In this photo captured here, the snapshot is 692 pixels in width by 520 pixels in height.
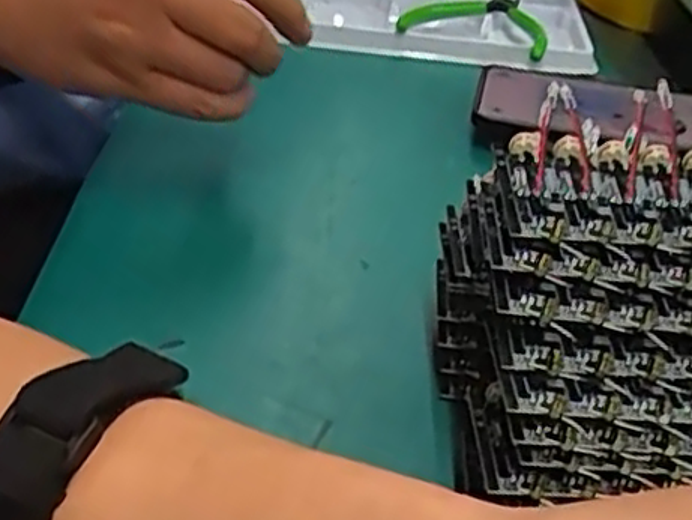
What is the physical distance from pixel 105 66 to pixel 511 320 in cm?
21.5

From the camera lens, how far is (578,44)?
24.34 inches

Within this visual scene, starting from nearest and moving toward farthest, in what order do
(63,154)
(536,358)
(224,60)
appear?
1. (536,358)
2. (224,60)
3. (63,154)

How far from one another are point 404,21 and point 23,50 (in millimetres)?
282

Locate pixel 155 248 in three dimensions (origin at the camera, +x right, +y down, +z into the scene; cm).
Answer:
(-9.5, -0.6, 45.1)

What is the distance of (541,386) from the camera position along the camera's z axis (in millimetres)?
261

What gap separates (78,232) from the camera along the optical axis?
0.46 m

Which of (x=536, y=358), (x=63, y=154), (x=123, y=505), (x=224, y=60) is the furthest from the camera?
(x=63, y=154)

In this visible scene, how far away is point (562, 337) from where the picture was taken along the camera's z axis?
26.9 centimetres

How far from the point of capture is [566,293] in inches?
10.68

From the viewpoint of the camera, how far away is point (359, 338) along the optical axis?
0.41m

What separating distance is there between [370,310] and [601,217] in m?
0.14

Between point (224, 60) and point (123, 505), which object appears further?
point (224, 60)

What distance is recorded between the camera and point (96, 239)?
45.9 cm

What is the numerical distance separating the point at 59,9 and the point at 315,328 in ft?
0.57

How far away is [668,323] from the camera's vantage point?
0.895ft

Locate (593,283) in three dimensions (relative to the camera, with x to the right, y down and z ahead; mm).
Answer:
(76, 7, 274)

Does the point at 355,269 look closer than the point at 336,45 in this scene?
Yes

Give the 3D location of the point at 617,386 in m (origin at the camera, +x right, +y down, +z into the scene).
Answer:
(0.082, 0.038, 0.266)

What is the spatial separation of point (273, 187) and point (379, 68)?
7.13 inches

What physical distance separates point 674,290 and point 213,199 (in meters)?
0.24

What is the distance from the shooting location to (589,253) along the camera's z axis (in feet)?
0.91

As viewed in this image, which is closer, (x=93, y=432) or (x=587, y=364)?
(x=93, y=432)
